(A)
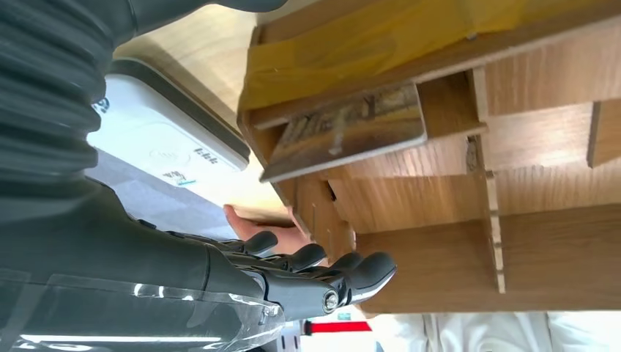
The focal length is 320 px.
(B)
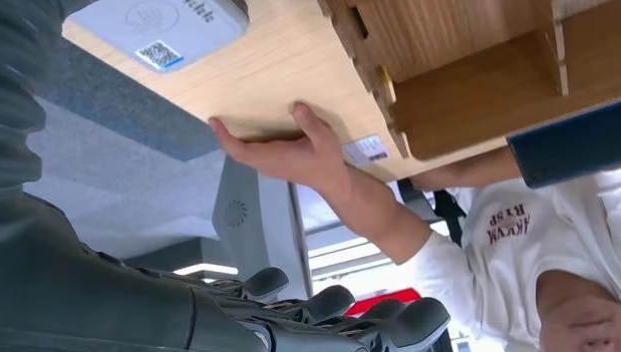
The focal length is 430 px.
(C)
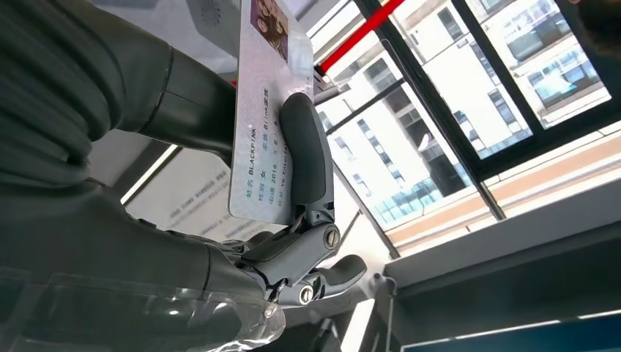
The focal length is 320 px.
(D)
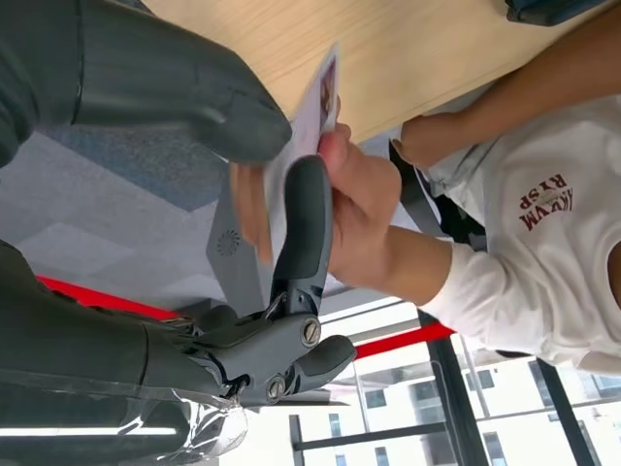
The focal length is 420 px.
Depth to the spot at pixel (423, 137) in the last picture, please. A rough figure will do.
0.65 metres
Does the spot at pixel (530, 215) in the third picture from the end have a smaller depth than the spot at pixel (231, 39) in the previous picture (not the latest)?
yes
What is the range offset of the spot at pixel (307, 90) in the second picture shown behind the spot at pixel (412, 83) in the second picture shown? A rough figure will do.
0.14 metres
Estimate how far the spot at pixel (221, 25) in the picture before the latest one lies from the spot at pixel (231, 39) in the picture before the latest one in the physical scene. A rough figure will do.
0.06 metres
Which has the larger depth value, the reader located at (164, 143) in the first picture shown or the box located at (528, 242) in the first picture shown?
the reader
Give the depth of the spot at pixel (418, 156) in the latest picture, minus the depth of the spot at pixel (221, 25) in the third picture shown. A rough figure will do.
-0.47 metres
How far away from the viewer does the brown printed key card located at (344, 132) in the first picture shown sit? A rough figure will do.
0.11 metres
